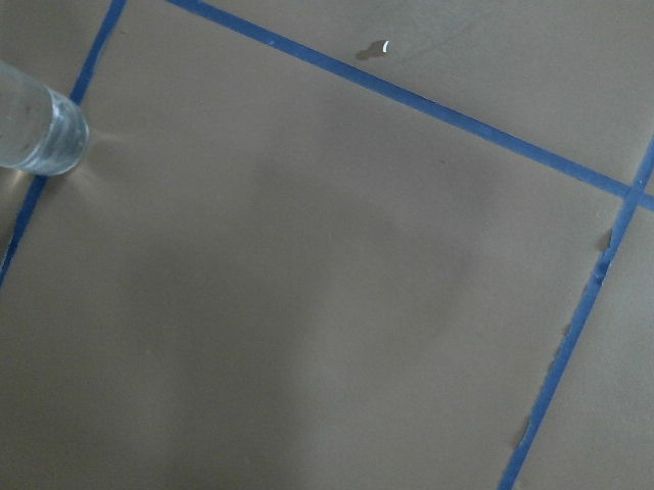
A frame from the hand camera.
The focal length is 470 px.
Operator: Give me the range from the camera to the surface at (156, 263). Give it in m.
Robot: 0.342 m
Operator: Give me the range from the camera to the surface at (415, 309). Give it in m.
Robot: 0.347 m
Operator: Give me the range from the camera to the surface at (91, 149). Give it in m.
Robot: 0.341 m
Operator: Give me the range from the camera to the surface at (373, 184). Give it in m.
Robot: 0.345 m
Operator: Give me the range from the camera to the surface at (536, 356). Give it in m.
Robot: 0.349 m
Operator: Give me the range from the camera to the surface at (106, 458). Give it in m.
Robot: 0.344 m
